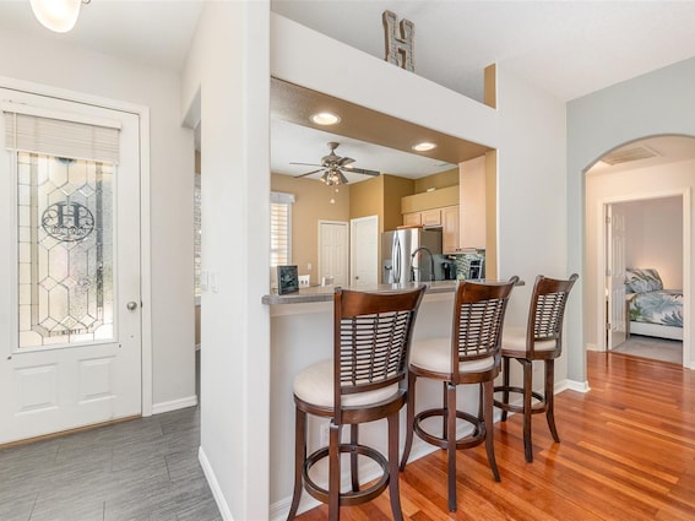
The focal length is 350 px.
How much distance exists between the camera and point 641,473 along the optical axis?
6.59 ft

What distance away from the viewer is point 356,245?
269 inches

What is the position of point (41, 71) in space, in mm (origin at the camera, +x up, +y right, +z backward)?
(1326, -2148, -2515)

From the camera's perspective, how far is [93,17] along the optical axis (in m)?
2.29

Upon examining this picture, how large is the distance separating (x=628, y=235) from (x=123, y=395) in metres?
8.63

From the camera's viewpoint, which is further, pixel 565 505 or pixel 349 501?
pixel 565 505

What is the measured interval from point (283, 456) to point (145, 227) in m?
2.13

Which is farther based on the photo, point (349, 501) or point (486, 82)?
point (486, 82)

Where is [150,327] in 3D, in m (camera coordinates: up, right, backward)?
(-0.55, -1.60, -2.89)

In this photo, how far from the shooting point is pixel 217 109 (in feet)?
6.18

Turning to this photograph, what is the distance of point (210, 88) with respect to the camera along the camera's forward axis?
2.03m

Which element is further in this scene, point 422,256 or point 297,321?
point 422,256

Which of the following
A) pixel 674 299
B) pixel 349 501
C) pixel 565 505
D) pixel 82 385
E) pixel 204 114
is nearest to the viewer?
pixel 349 501

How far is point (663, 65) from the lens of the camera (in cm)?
283

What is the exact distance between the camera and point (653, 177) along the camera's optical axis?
14.5ft

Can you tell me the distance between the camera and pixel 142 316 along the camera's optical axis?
9.40ft

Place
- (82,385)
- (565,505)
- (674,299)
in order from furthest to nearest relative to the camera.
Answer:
(674,299) → (82,385) → (565,505)

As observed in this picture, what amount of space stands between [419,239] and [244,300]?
13.7 feet

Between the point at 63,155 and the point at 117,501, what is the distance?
2.30 m

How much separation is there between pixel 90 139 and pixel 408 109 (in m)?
2.35

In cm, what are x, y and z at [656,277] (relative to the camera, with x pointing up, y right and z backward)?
(-33, 593, -650)

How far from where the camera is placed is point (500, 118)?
280 cm

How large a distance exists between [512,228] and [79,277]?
342cm
